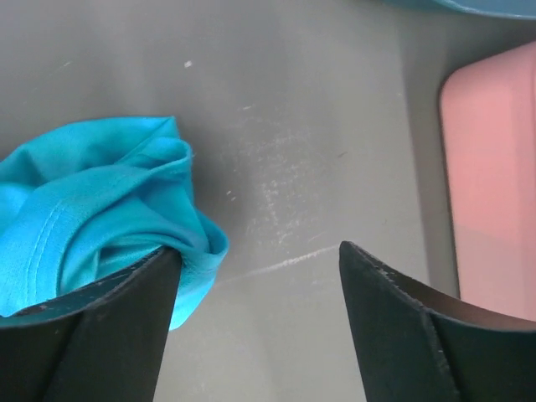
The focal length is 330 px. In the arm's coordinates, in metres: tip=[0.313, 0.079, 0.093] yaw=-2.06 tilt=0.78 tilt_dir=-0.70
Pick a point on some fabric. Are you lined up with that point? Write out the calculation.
Fabric: pixel (97, 192)
Going straight down, the gripper lands at: (236, 219)
Gap right in the picture: about -0.072 m
Gap up in the picture: about 0.024 m
Picture right, in the arm's axes = (cos(yaw), sin(yaw)) = (cos(-2.06), sin(-2.06)) = (-0.470, -0.883)
Picture up, in the arm's axes = (-sin(yaw), cos(yaw)) = (0.883, -0.470)
Move = gap right * picture right + gap up * picture up = -0.072 * (-0.470, -0.883) + 0.024 * (0.883, -0.470) = (0.055, 0.052) m
New position = tip + move = (0.313, 0.079) + (0.055, 0.052) = (0.368, 0.131) m
Distance to move = sqrt(0.055^2 + 0.052^2) = 0.076 m
Lined up (within 0.02 m)? 0.076 >= 0.02, so no
